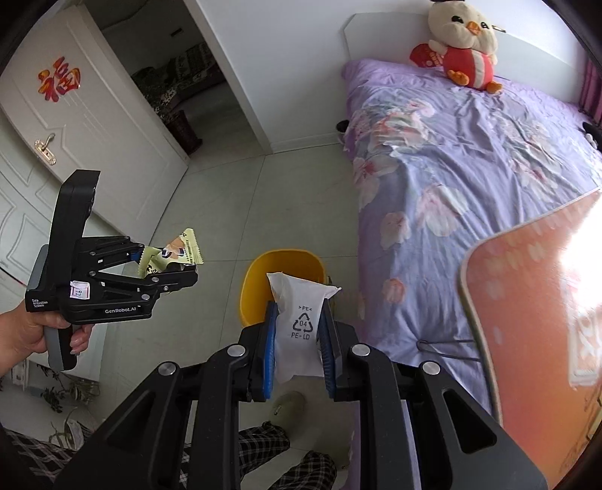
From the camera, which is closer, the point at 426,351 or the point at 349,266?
the point at 426,351

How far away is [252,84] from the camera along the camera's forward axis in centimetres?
100.9

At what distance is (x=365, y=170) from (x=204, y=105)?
3.28 meters

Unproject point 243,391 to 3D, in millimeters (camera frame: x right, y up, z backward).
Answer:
(-19, -47, -65)

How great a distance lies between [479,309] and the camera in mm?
96

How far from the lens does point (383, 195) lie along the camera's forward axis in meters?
0.46

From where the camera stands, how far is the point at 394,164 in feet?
1.57

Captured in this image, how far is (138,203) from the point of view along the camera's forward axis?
1296 mm

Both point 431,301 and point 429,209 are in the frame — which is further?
point 429,209

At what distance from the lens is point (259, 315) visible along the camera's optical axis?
61.5cm

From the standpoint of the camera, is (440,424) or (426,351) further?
(426,351)

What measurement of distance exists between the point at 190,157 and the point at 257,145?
2.460 feet

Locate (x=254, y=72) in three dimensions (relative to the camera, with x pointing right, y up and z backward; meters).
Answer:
(-0.243, 0.923, -0.945)

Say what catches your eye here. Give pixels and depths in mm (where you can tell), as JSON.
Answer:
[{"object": "plush chick", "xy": [463, 45]}, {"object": "white plastic packet", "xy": [301, 317], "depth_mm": 111}, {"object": "white door", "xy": [75, 124]}, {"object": "orange folding table", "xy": [534, 309]}]

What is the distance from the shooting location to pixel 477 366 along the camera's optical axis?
249mm

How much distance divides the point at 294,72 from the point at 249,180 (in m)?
0.71

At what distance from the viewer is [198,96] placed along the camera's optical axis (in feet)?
10.48

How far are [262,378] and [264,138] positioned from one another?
150.5cm
